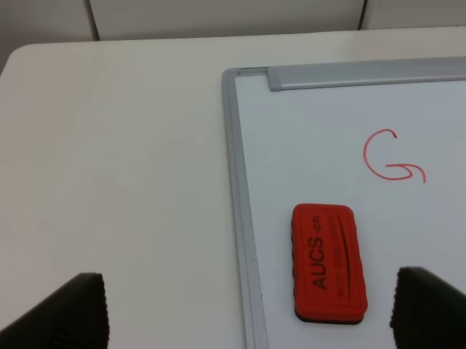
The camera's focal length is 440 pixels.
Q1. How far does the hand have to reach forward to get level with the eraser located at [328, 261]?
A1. Approx. 21.4 centimetres.

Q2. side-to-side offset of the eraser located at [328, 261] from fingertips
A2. Right 7.6 centimetres.

